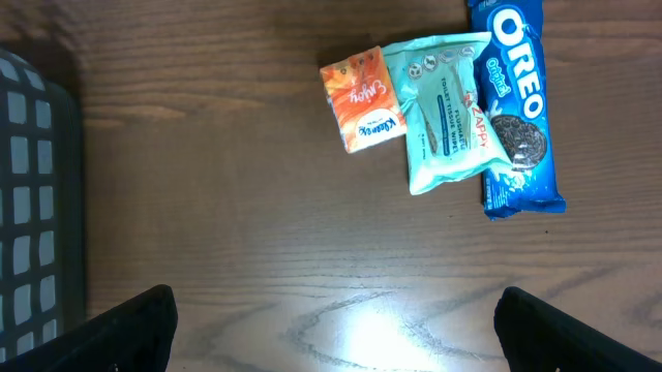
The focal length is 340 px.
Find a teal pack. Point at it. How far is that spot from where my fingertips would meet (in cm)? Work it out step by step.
Where the fingertips would meet: pixel (330, 306), depth ≈ 9.5 cm
Teal pack: pixel (453, 145), depth ≈ 25.8 cm
Forward = object depth - fingertip depth = 25.8 - 9.5 = 16.3 cm
Right of the fingertips ≈ 9.3 cm
Down from the fingertips ≈ -6.6 cm
Total distance = √(forward² + right² + down²) = √(16.3² + 9.3² + (-6.6)²) = 19.9 cm
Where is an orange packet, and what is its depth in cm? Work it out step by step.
Position in the image: (362, 97)
Edges: (348, 57), (377, 142)
Apparent span = √((377 - 348)² + (142 - 57)²) = 90 px
True span ≈ 7.4 cm
Depth = focal length × true span / apparent span = 340 × 7.4 / 90 = 28.0 cm
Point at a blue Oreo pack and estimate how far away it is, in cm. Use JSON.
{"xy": [520, 187], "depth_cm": 26.6}
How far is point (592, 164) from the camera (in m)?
0.291
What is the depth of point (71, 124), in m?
0.303
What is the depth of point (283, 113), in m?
0.307
